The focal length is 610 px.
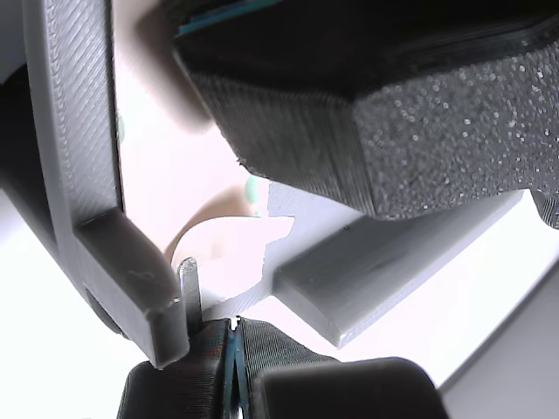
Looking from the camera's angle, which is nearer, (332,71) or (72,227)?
(332,71)

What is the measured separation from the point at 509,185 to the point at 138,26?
5.5 cm

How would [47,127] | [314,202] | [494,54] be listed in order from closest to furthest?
[494,54]
[47,127]
[314,202]

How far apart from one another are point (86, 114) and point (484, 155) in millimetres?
52

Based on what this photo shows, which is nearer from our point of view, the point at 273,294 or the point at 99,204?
the point at 99,204

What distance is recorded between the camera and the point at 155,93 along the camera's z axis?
0.08m

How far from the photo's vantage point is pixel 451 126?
0.211ft

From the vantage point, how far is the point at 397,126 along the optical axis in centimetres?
6.3

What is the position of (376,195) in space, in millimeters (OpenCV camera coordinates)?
(11, -4, 76)

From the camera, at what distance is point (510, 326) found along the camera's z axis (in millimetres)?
810

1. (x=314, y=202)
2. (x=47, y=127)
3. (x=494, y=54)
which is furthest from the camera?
(x=314, y=202)

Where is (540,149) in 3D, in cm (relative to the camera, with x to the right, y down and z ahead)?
(3.3, -1.0, 7.2)

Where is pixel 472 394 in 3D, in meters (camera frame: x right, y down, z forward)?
(0.244, 0.229, 0.742)

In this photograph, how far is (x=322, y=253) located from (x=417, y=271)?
2.3 cm

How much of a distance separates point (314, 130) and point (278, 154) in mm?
10

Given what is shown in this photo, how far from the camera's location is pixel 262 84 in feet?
0.21

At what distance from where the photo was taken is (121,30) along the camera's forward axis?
0.07 m

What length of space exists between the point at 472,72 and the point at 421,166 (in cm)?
1.7

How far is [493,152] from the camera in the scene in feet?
0.23

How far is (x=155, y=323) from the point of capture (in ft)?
0.25

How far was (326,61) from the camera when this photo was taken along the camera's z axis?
61 mm

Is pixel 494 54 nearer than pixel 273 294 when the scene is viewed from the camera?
Yes
